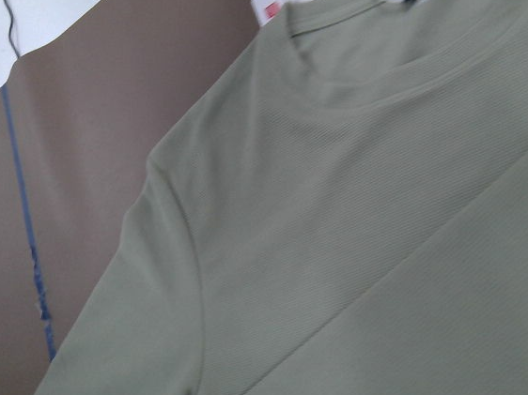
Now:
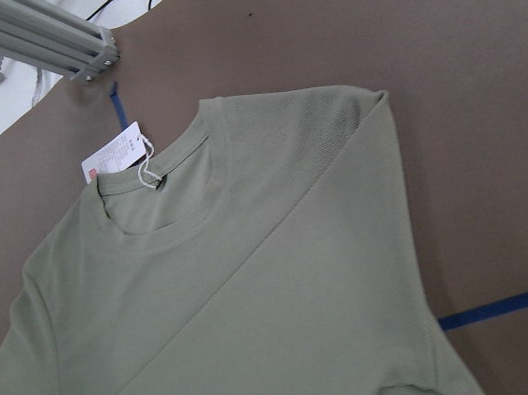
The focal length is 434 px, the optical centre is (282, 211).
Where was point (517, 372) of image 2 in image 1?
out of view
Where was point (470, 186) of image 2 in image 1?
out of view
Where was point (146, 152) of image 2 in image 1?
out of view
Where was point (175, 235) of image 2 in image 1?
[438, 70]
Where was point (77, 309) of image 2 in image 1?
[239, 209]
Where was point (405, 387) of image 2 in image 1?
out of view
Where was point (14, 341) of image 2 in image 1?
[124, 270]
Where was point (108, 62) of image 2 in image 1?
out of view
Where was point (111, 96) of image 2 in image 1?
out of view
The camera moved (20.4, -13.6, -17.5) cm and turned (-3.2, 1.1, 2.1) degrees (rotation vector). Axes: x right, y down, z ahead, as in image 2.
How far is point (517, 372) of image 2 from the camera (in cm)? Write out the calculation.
Match in image 1: out of view, so can't triangulate
Estimated depth ≈ 30.8 cm
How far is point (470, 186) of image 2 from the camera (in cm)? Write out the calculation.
Match in image 1: out of view, so can't triangulate
Estimated depth ≈ 32.7 cm
